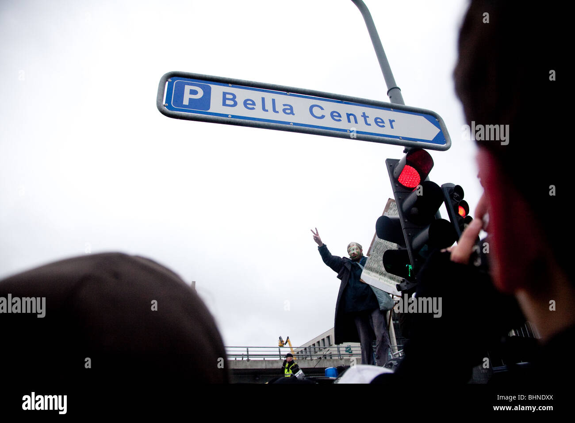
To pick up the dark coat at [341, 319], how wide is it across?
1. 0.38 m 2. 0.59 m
2.
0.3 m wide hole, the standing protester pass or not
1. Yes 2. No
2.
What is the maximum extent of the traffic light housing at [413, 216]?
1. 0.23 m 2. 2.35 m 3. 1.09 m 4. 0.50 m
3.
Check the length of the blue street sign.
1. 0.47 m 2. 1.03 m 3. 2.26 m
3.
